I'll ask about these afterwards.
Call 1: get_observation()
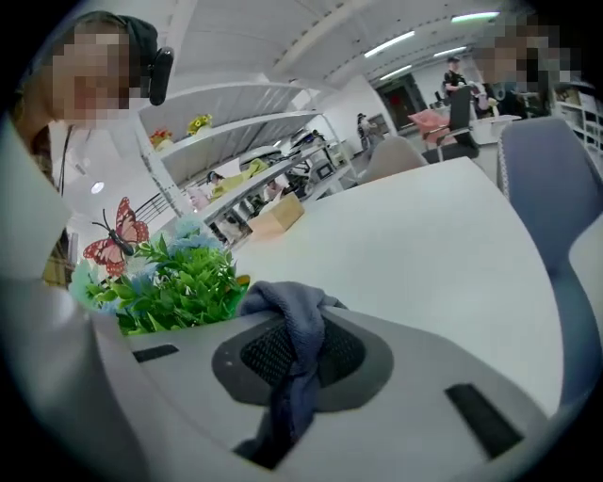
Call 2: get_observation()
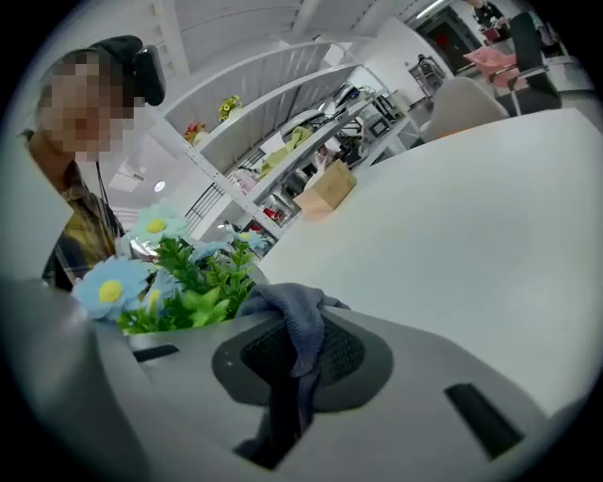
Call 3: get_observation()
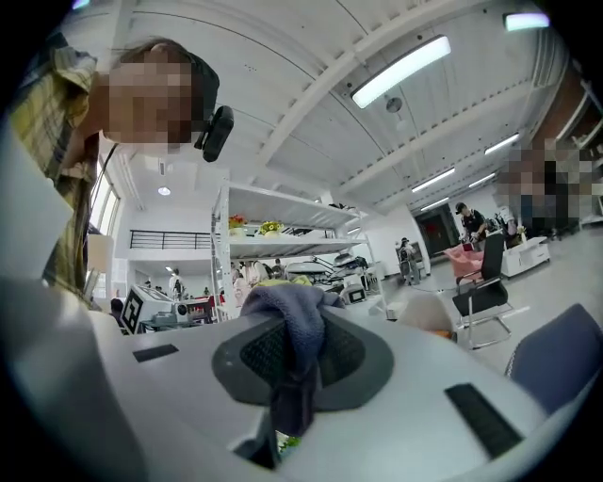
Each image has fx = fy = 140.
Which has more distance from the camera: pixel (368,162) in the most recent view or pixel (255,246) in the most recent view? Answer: Pixel (368,162) in the most recent view
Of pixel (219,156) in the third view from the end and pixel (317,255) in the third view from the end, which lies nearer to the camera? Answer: Pixel (317,255) in the third view from the end
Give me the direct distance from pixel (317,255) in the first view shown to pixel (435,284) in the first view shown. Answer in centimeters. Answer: 17.6 cm
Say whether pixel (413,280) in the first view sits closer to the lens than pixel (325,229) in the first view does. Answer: Yep
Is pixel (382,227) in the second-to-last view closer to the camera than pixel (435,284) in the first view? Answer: Nope
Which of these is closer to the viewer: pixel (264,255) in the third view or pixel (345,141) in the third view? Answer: Pixel (264,255) in the third view
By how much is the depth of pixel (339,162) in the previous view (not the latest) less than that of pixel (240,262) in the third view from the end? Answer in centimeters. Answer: 11.5 cm
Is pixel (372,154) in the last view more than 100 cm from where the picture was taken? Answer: Yep
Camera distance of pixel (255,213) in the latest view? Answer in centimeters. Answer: 143.0 cm
